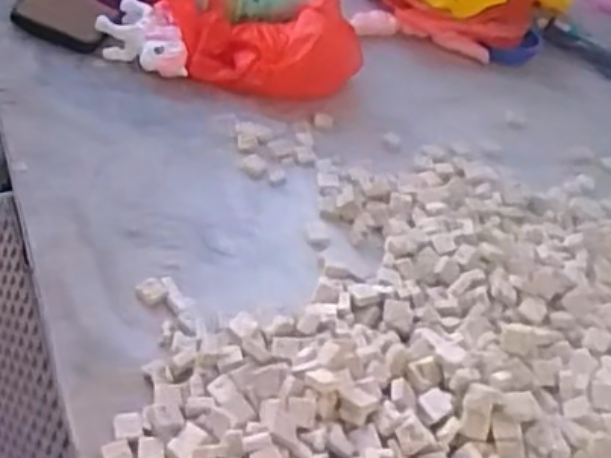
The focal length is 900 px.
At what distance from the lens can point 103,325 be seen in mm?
557

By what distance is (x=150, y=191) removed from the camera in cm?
66.2

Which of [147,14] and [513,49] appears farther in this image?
[513,49]

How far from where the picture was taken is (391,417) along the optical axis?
0.539 meters

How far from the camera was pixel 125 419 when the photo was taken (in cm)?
50.9

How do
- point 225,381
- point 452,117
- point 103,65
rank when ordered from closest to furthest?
point 225,381 < point 103,65 < point 452,117

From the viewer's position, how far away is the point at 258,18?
792 millimetres

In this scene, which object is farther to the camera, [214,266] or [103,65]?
[103,65]

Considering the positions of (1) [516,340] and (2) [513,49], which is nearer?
(1) [516,340]

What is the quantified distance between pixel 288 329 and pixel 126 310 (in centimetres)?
10.3

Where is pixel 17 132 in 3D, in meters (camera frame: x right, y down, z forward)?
(-0.217, -0.072, 0.654)

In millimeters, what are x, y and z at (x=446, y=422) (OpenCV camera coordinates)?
(78, 110, 552)

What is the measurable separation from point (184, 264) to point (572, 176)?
1.233 ft

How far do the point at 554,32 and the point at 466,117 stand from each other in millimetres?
212

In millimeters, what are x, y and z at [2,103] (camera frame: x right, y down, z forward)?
(-235, -96, 670)

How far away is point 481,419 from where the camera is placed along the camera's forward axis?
550mm

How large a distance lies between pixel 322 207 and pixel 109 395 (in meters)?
0.236

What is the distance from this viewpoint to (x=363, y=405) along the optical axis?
1.783 ft

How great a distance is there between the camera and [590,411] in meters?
0.581

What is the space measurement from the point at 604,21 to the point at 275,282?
0.592 meters

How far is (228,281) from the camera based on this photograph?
2.004 ft

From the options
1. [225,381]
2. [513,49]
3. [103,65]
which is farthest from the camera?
[513,49]

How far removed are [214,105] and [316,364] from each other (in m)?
0.276
